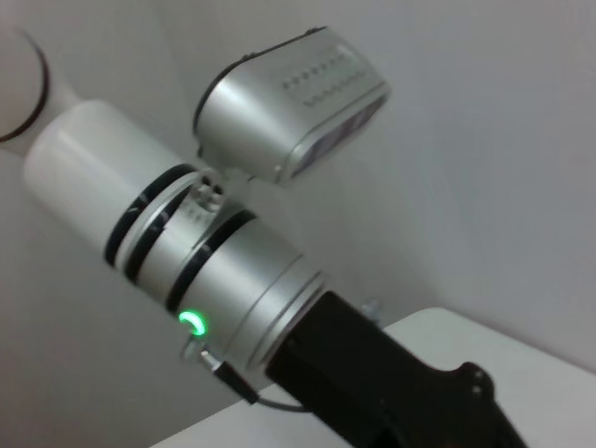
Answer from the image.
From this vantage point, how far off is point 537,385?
23.6 inches
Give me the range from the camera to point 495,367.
25.2 inches
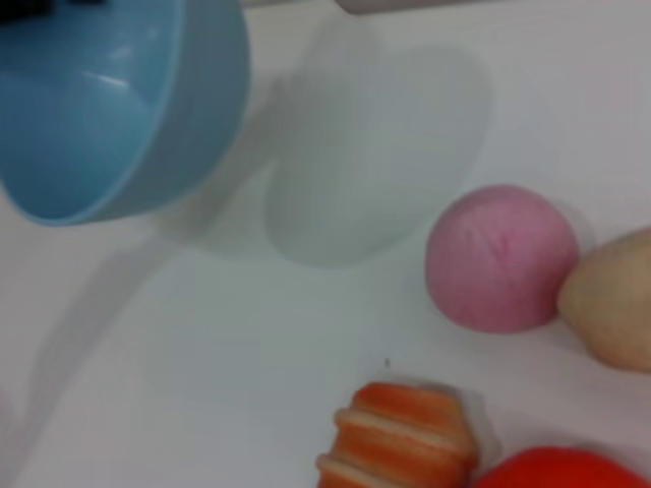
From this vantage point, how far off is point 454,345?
11.6 inches
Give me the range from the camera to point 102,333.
16.9 inches
